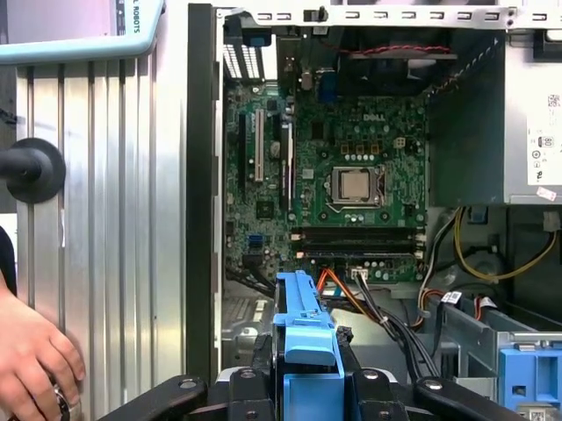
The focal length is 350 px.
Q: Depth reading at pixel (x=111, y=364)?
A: around 445 mm
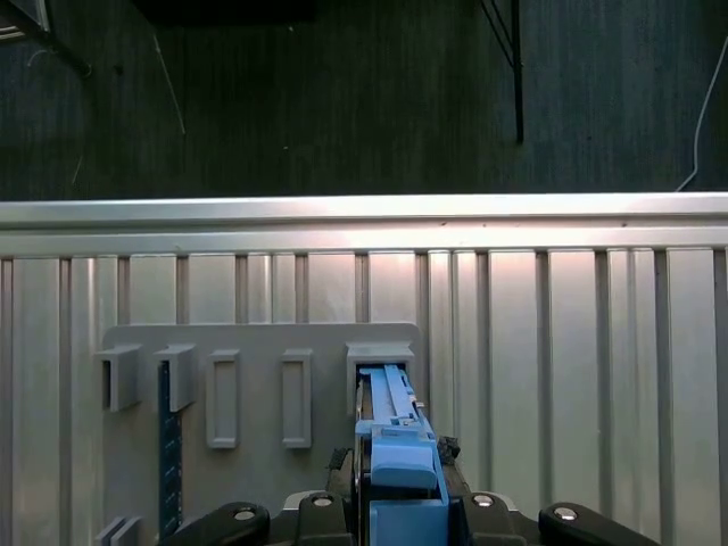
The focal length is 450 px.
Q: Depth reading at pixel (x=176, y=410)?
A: around 265 mm
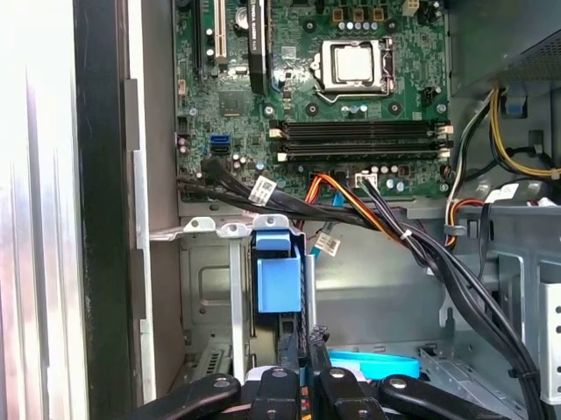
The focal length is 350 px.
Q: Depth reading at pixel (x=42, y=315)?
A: around 317 mm
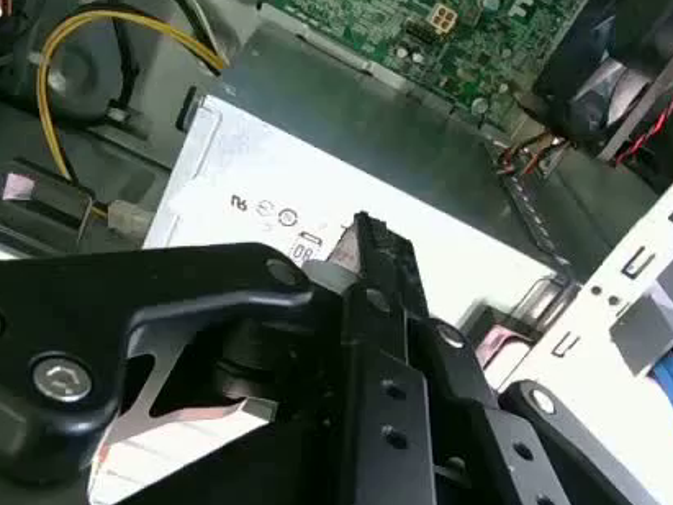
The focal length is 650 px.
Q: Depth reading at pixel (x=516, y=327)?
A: around 232 mm
